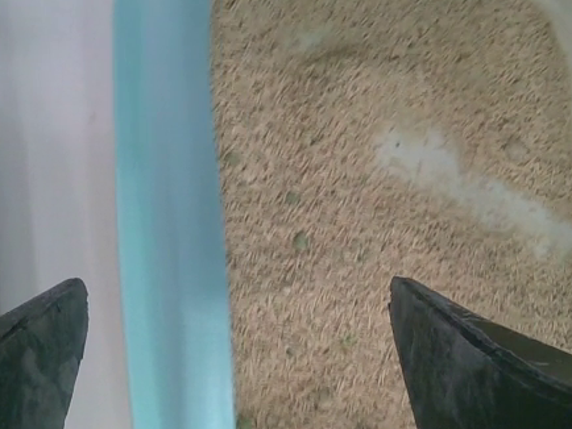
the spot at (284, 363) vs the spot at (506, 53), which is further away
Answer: The more distant is the spot at (506, 53).
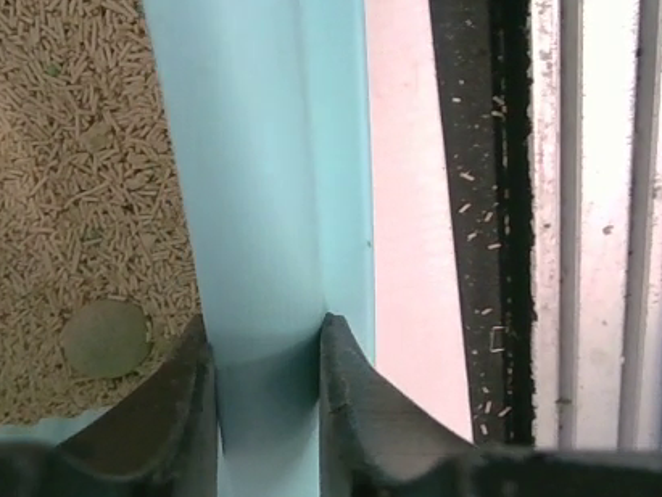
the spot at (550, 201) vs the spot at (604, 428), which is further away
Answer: The more distant is the spot at (604, 428).
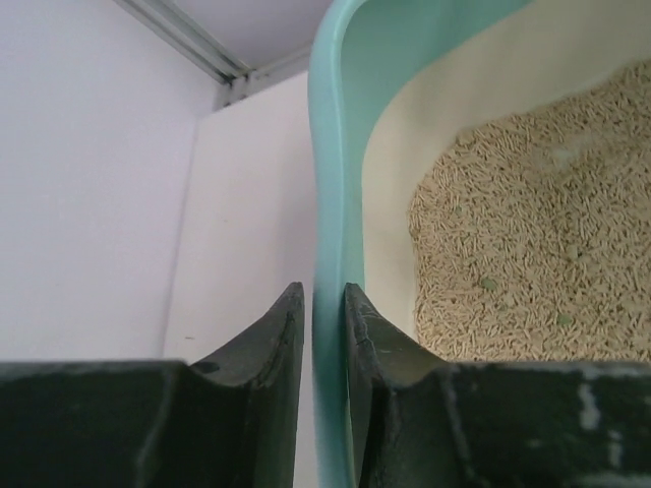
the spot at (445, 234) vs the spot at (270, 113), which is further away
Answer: The more distant is the spot at (270, 113).
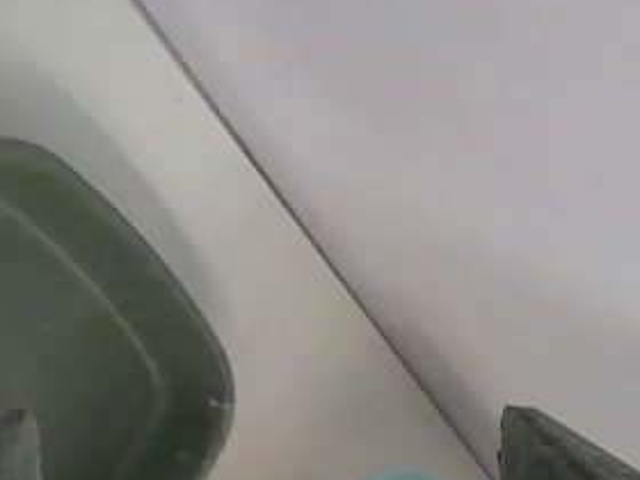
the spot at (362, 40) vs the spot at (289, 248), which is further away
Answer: The more distant is the spot at (289, 248).
